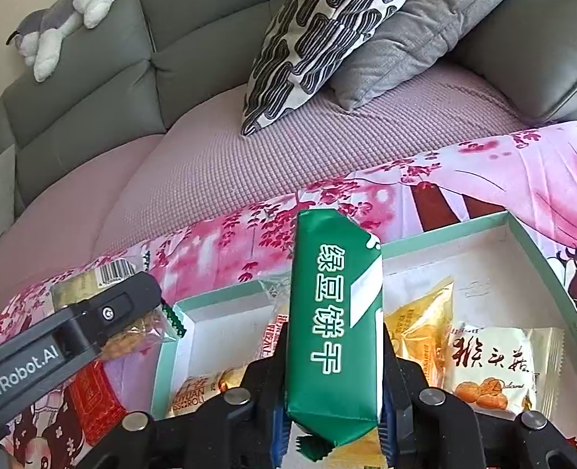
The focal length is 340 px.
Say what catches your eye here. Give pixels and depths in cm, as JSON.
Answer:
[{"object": "teal box", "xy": [541, 272], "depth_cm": 18.3}, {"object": "green biscuit pack", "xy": [335, 328], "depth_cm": 8.7}]

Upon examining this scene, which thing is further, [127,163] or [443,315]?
[127,163]

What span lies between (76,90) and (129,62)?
228mm

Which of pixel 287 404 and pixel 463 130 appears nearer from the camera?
pixel 287 404

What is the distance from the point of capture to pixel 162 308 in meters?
0.16

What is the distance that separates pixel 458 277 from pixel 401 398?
184mm

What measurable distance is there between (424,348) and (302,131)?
0.37 meters

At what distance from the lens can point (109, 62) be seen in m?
0.89

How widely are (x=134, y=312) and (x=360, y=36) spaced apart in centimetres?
42.4

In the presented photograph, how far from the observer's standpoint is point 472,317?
0.662 ft

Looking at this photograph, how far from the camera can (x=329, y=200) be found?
342mm

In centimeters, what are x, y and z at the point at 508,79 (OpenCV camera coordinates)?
(29.9, -22.1, 36.4)

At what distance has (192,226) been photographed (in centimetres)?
41.9

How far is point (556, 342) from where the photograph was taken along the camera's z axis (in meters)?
0.15

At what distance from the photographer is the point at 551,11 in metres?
0.28

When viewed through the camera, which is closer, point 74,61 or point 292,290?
point 292,290

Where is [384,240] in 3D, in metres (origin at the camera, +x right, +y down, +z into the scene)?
(0.082, 0.005, 0.283)

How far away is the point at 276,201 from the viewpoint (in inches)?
14.98
